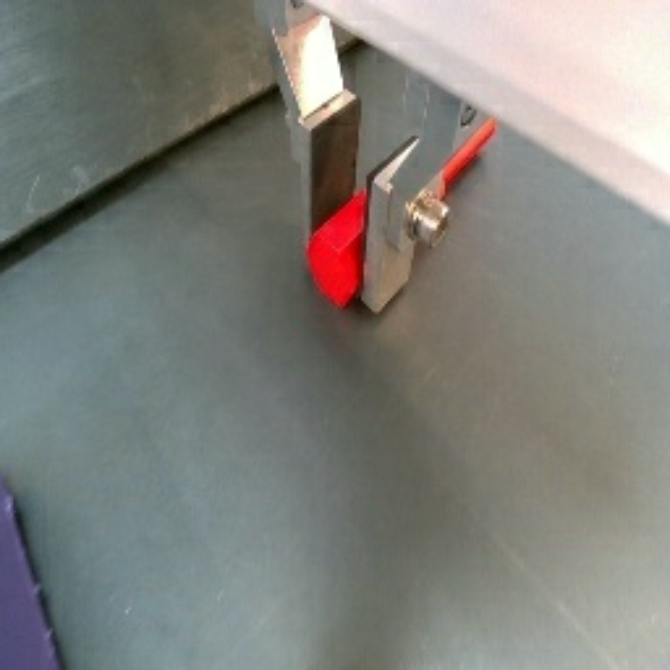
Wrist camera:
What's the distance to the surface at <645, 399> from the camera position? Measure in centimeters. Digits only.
12

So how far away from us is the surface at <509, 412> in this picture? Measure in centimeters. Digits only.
12

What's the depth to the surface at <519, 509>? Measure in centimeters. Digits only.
11

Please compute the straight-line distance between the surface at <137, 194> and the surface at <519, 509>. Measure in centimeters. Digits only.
18

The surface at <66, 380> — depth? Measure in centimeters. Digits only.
14

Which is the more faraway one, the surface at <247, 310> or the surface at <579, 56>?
surface at <247, 310>

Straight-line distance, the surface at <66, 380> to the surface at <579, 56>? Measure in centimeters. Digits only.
15

